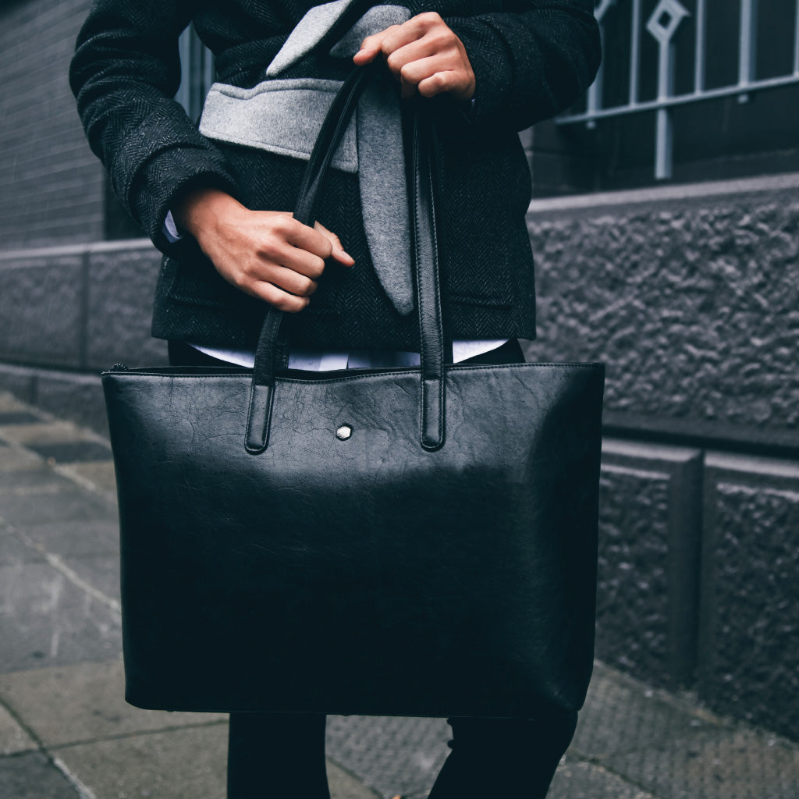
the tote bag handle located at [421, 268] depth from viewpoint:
4.3 ft
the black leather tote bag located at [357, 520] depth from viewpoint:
4.3 ft
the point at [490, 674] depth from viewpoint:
4.3 ft
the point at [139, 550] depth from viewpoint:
4.4 ft
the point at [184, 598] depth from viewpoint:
4.4 ft
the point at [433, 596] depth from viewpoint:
4.3 ft
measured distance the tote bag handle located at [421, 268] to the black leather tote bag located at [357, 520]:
0.7 ft
